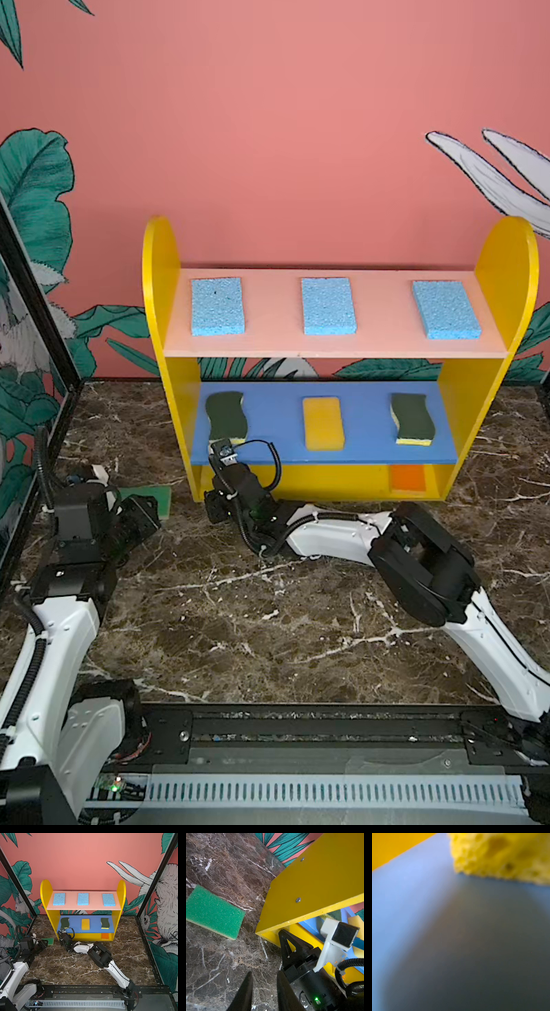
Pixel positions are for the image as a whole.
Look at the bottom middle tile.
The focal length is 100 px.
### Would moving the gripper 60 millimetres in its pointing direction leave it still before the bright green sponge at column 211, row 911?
Yep.

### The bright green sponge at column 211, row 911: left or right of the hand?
Left.

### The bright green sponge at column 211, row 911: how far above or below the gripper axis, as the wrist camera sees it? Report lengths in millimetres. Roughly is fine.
Up: 8 millimetres.

